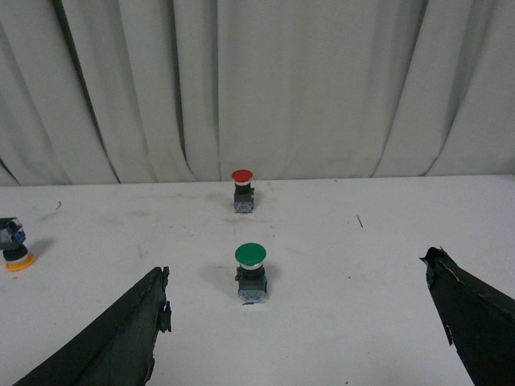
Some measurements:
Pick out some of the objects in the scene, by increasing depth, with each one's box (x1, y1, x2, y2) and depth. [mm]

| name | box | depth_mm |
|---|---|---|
| green push button | [235, 243, 266, 266] | 386 |
| red push button | [232, 170, 253, 183] | 568 |

